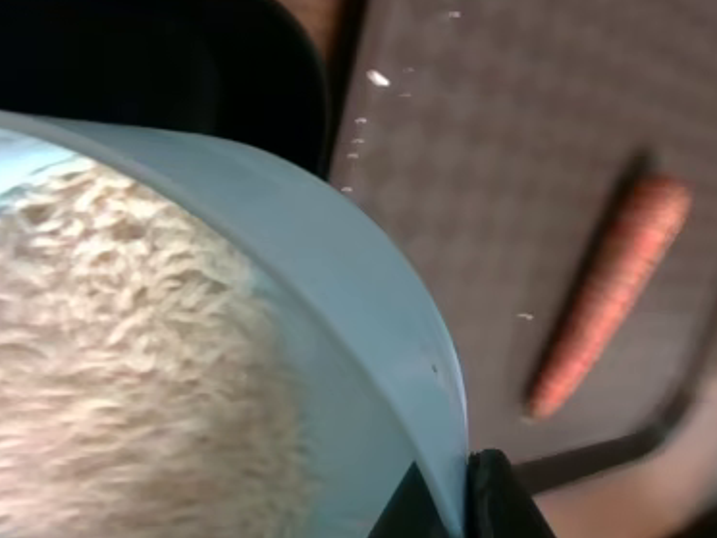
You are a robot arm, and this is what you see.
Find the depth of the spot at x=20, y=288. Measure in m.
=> 0.118 metres
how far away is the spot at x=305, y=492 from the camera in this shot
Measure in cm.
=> 12.6 centimetres
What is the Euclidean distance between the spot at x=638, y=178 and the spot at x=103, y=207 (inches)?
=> 9.5 inches
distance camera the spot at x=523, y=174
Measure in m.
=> 0.238 metres
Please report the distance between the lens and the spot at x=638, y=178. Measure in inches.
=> 10.9 inches
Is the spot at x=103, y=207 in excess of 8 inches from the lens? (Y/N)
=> N
